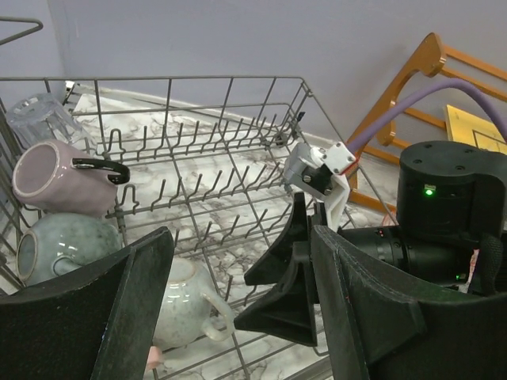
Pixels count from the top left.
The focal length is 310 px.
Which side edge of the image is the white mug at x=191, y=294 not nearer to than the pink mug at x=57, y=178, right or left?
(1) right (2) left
2
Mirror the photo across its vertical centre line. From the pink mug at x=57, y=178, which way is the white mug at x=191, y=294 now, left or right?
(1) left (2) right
1
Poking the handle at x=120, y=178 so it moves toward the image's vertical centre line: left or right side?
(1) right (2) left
2
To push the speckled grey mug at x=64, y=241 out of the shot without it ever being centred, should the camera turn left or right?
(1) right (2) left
1
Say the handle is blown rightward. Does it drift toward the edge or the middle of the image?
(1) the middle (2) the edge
1
